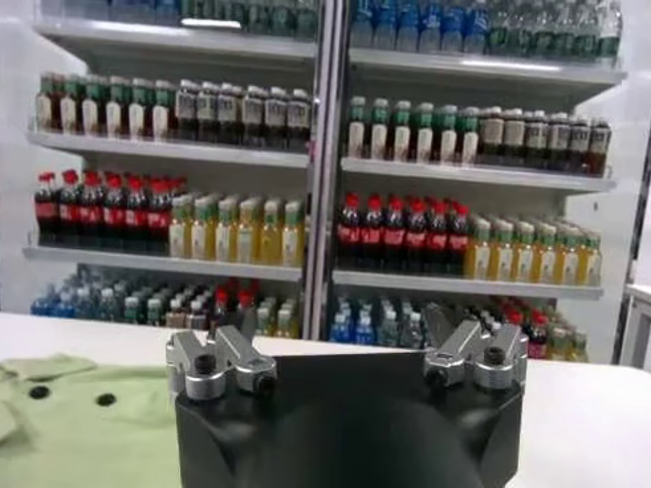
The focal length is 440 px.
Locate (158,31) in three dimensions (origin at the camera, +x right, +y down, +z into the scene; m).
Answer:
(-0.507, -0.649, 1.351)

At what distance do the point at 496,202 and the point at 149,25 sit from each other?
134.8 centimetres

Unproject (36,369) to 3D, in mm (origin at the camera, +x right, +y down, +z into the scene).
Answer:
(-270, 117, 419)

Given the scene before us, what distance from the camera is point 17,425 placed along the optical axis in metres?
0.338

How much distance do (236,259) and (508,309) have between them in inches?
37.11

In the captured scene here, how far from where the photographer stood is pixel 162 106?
1.410 metres

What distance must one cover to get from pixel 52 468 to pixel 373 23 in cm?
144.0

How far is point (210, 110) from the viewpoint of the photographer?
55.44 inches

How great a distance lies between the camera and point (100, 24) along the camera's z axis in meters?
1.363

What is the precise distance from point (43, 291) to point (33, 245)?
0.546 feet

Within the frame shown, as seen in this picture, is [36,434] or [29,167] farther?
[29,167]

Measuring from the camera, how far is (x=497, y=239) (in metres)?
1.369

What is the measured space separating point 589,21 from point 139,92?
1.466 m

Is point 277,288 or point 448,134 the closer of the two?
point 448,134

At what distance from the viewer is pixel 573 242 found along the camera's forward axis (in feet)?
4.414

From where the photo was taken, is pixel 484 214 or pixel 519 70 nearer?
pixel 519 70

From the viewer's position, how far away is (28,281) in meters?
1.462

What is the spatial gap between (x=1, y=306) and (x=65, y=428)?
1.336 m

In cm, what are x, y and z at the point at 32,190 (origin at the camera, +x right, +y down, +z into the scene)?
(-94.6, -17.4, 145.5)

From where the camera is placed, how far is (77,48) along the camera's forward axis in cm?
148.7

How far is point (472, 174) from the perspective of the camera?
132.4 cm
